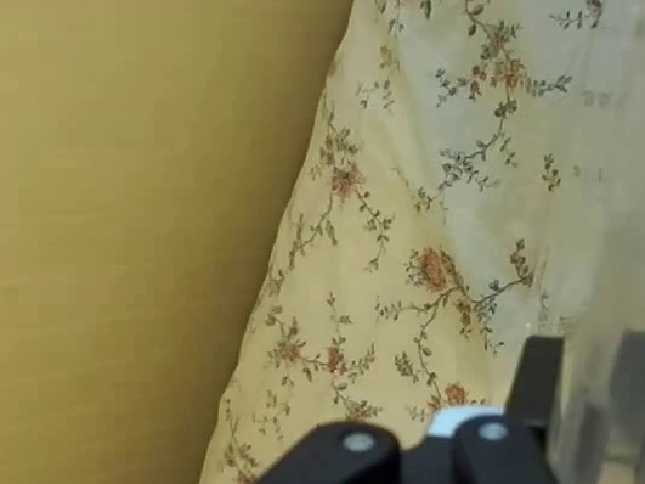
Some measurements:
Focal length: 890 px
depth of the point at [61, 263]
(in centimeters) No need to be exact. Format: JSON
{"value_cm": 100}
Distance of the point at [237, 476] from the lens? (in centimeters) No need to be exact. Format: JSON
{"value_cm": 98}
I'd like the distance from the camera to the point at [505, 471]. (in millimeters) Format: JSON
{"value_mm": 113}
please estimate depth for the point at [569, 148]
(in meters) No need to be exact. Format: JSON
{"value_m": 0.63}
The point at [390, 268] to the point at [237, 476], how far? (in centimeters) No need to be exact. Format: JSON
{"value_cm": 35}
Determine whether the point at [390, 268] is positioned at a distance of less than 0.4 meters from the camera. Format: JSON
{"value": false}
